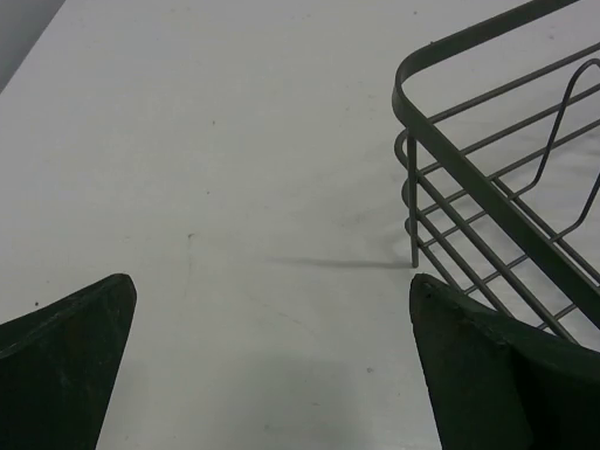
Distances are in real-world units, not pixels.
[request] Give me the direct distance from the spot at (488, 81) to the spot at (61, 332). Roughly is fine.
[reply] From the spot at (488, 81) to the spot at (61, 332) it is 32 centimeters.
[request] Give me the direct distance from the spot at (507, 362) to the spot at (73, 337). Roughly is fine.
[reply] From the spot at (507, 362) to the spot at (73, 337) it is 9 centimeters.
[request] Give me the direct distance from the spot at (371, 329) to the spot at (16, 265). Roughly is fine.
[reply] From the spot at (371, 329) to the spot at (16, 265) it is 20 centimeters.
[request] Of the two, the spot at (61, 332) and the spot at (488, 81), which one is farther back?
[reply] Measured from the camera, the farther of the spot at (61, 332) and the spot at (488, 81) is the spot at (488, 81).
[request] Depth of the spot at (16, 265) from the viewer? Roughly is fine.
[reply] From the lens, the spot at (16, 265) is about 25 centimeters away.
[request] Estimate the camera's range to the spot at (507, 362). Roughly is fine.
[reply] Looking through the camera, the spot at (507, 362) is about 8 centimeters away.
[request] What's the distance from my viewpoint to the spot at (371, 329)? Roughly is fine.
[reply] The spot at (371, 329) lies at roughly 22 centimeters from the camera.
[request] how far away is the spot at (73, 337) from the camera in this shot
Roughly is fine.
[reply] From where the picture was taken, the spot at (73, 337) is about 11 centimeters away.
